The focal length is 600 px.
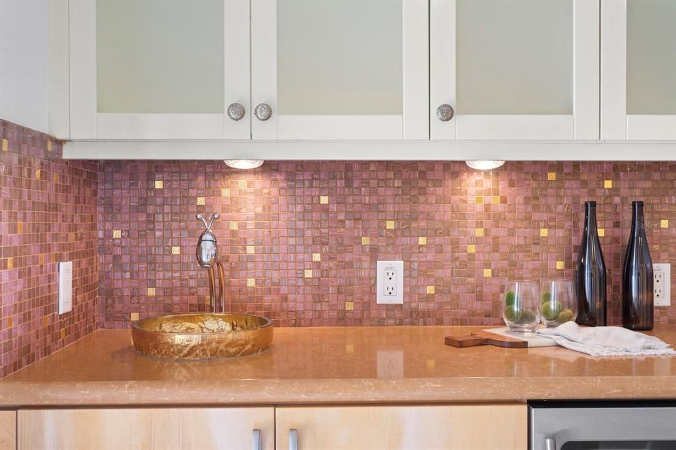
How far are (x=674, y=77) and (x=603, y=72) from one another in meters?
0.18

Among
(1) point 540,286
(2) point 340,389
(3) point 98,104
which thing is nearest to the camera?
(2) point 340,389

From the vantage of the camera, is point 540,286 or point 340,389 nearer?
point 340,389

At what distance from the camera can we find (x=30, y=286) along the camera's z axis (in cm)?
131

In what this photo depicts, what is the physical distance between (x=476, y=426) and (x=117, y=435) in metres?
0.69

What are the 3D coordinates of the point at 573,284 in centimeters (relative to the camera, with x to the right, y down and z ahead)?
(68, 17, 175)

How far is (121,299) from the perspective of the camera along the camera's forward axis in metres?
1.74

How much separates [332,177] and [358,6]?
493mm

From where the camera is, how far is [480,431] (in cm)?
117

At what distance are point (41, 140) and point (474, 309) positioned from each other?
4.03ft

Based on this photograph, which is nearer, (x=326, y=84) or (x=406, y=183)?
(x=326, y=84)

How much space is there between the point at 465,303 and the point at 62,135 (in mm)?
1169

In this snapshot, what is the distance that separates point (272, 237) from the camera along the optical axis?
68.8 inches

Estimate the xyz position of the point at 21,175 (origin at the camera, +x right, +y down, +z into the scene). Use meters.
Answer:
(-0.67, -0.11, 1.27)

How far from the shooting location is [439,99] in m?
1.44

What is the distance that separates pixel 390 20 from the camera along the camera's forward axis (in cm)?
145

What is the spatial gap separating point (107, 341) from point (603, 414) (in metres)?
1.19

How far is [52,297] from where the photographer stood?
1.42 meters

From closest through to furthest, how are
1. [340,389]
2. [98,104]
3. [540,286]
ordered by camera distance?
[340,389], [98,104], [540,286]

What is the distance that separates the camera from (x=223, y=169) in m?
1.74

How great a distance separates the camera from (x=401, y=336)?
1604 mm

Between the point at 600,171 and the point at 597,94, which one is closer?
the point at 597,94

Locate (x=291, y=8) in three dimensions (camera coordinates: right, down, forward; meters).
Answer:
(-0.11, -0.52, 1.44)
